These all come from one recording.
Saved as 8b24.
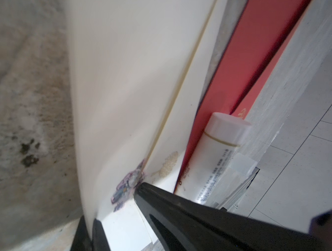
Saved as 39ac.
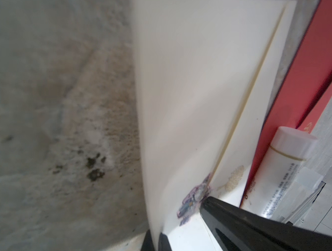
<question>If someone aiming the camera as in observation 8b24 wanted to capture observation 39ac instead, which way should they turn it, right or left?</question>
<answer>left</answer>
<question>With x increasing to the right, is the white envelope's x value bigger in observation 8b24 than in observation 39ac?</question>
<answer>no</answer>
